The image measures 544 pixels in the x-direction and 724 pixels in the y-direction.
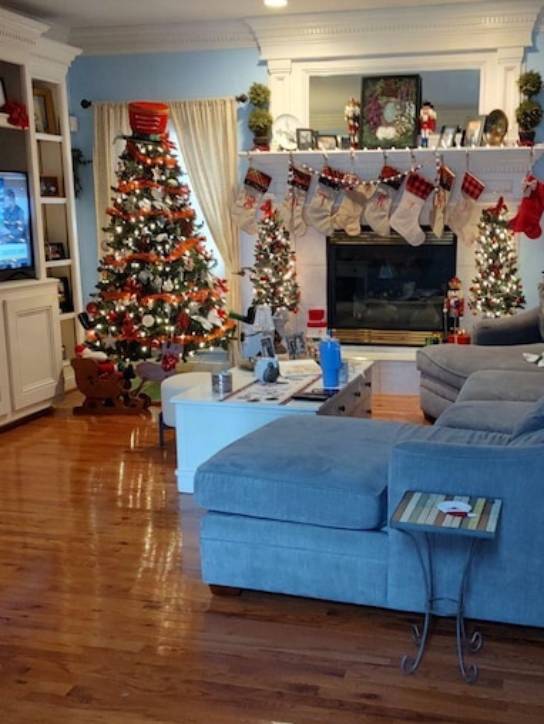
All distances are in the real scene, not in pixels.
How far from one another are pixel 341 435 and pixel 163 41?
471cm

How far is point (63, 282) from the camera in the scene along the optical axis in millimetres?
6529

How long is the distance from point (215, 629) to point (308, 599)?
38cm

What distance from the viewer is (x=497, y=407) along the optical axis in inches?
154

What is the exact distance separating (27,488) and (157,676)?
2094mm

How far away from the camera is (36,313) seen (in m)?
5.86

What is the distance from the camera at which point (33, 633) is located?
2886 millimetres

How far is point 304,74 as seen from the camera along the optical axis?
658 centimetres

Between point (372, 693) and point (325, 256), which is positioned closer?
point (372, 693)

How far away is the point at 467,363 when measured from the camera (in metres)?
5.09

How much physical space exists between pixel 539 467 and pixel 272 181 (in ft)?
15.2

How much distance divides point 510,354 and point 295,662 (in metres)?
3.12

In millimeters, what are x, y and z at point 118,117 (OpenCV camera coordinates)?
(-1235, -1986, 7016)

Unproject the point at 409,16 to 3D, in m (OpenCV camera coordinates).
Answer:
(1.01, -2.52, 6.16)

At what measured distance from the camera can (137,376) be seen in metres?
6.03

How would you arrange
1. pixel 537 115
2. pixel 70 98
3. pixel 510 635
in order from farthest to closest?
pixel 70 98, pixel 537 115, pixel 510 635

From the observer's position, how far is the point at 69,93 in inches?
285

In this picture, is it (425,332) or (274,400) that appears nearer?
(274,400)

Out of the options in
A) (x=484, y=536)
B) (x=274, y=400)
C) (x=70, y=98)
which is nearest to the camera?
(x=484, y=536)

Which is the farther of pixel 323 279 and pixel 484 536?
pixel 323 279

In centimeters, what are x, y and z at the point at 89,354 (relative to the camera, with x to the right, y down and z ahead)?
(-130, -5, 610)

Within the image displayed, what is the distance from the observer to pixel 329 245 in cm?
674

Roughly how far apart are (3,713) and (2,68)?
15.3ft
